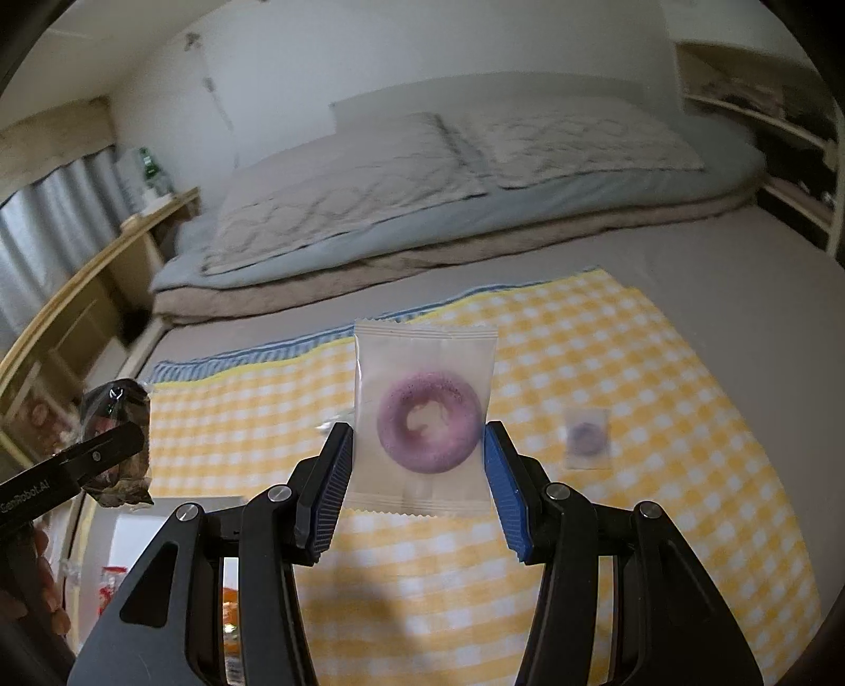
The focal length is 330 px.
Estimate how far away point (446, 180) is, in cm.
65.6
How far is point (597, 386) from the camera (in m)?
0.346
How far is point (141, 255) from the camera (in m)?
0.673
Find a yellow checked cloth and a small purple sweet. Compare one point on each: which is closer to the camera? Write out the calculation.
Yellow checked cloth: at (406, 601), depth ≈ 22.7 cm
Small purple sweet: at (418, 453), depth ≈ 11.6 cm
Compare the depths: 11.6 < 22.7
Closer: small purple sweet
